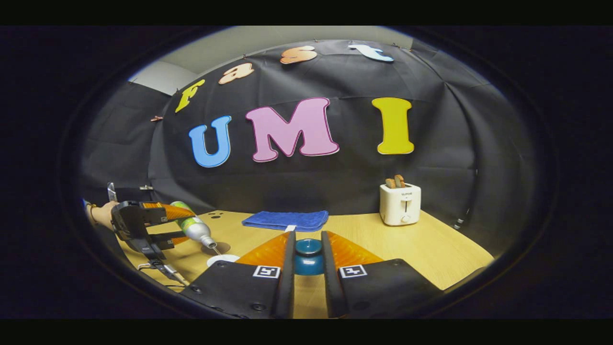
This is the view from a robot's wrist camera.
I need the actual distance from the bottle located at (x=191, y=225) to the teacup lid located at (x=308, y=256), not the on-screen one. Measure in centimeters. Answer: 29.9 cm
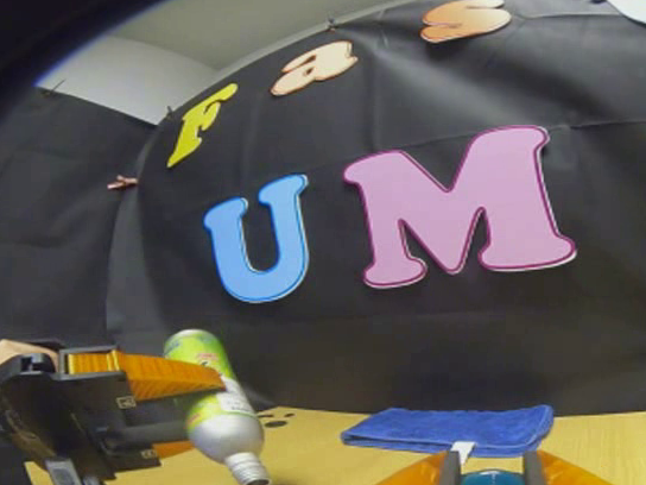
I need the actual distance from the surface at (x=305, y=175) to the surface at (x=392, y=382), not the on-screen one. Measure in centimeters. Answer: 48.3 cm
